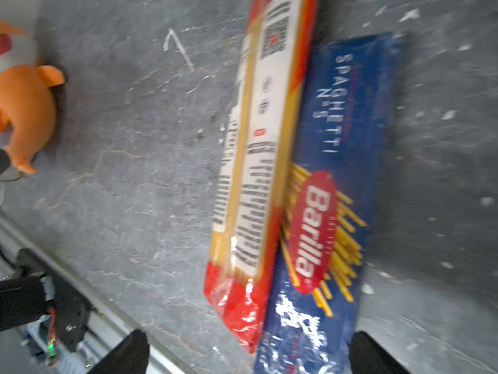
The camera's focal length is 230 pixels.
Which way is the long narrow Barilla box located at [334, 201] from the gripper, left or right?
Right.
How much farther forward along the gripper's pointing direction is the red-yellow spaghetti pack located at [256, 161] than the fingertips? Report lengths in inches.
4.3 inches.
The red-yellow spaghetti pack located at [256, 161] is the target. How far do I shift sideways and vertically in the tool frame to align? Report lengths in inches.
0.3 inches right, 1.5 inches up.
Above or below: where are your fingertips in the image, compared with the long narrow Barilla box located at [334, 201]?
Below.
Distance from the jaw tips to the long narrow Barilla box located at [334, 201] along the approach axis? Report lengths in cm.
8.7 centimeters.
